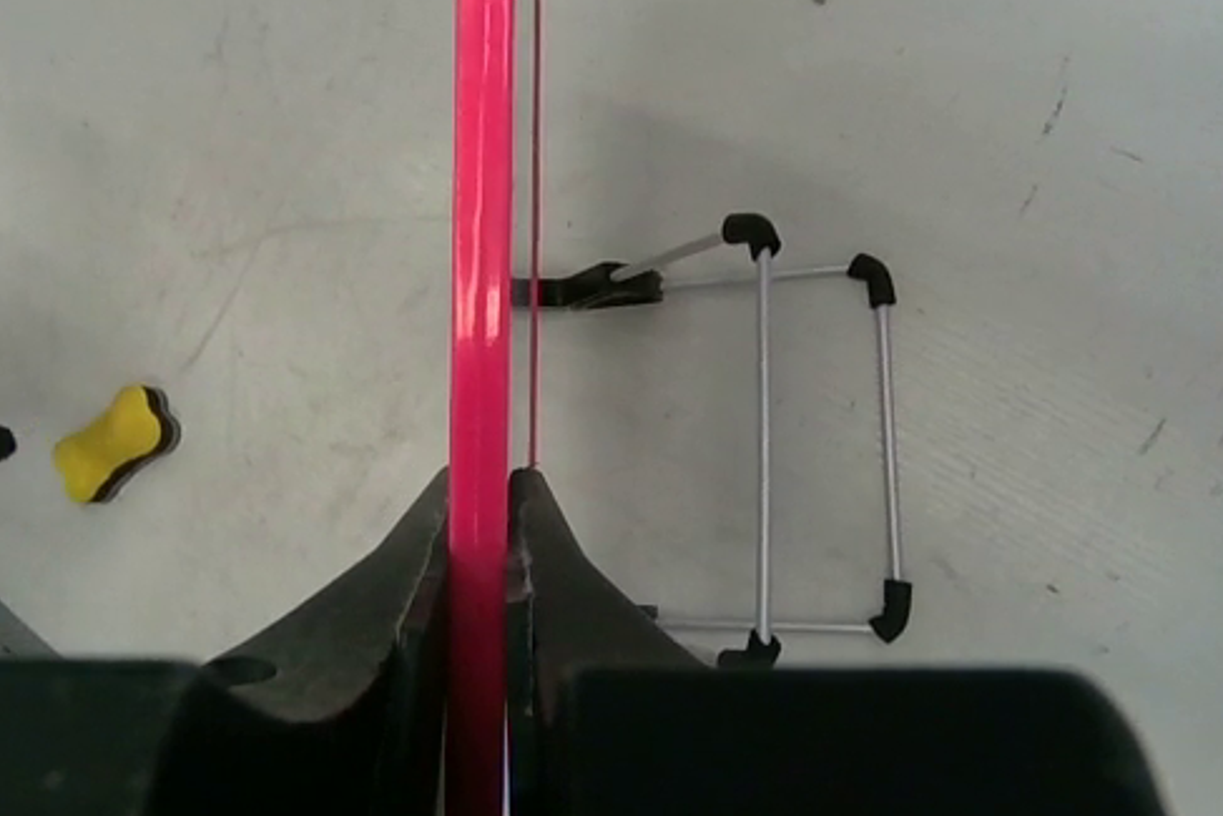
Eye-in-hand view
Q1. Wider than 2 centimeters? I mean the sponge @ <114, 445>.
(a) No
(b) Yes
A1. (b)

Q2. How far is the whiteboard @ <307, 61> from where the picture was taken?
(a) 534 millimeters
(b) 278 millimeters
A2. (a)

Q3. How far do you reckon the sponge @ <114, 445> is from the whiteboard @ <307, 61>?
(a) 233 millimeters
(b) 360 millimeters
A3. (a)

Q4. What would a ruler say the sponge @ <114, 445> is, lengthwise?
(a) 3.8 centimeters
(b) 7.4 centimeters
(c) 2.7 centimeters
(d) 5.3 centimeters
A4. (b)

